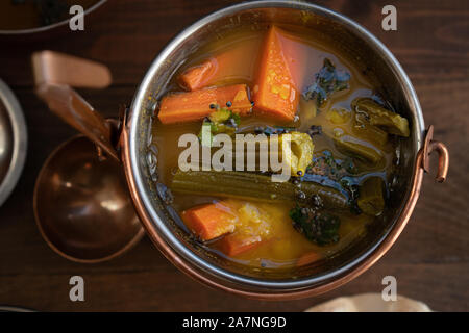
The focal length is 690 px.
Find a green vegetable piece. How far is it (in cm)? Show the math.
Position in the image: (252, 188)
Endpoints: (173, 178), (346, 197)
Apparent span = sqrt((346 - 173)^2 + (197 - 178)^2) = 174 px
Actual span ≈ 7.3 cm
Depth = focal length * actual span / apparent span = 690 * 7.3 / 174 = 28.9 cm
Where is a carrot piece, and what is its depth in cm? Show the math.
Position in the image: (203, 103)
Endpoints: (159, 110), (248, 95)
Apparent span = sqrt((248 - 159)^2 + (110 - 95)^2) = 90 px
Actual span ≈ 3.8 cm
Depth = focal length * actual span / apparent span = 690 * 3.8 / 90 = 29.1 cm
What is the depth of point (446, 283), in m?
0.335
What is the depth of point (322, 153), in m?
0.290
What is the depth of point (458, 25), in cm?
33.9
